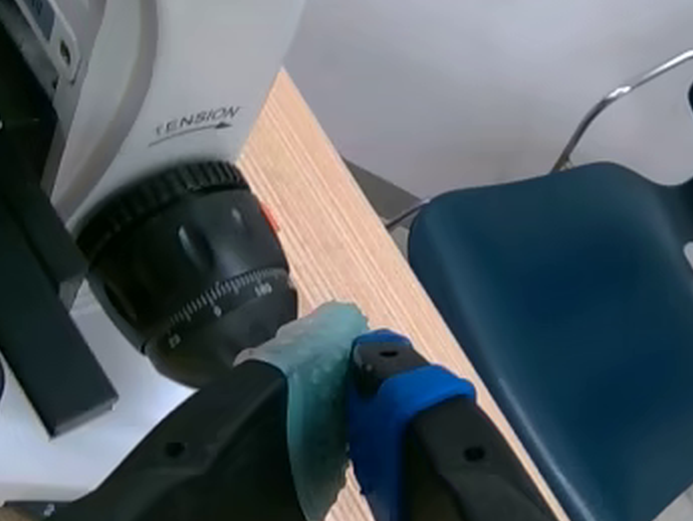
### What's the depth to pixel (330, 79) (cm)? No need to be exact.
Pixel (330, 79) sits 122 cm from the camera.

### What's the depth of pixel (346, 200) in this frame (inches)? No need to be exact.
The z-distance from the camera to pixel (346, 200) is 18 in.

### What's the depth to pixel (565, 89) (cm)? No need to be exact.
The estimated depth of pixel (565, 89) from the camera is 116 cm.

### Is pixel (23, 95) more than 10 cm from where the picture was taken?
Yes

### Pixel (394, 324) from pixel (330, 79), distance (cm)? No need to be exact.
Pixel (394, 324) and pixel (330, 79) are 85 cm apart.

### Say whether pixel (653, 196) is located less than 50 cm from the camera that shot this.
No

